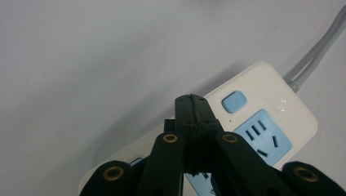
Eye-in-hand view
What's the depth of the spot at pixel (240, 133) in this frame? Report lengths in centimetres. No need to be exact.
approx. 12 centimetres

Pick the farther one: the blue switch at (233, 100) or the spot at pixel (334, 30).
the spot at pixel (334, 30)

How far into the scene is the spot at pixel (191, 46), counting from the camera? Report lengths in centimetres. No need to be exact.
approx. 17 centimetres

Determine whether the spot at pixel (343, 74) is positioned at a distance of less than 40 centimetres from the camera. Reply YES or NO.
YES

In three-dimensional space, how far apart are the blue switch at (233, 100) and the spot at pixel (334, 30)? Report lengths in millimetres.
approx. 186 millimetres

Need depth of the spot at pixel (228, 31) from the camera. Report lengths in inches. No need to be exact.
approx. 7 inches

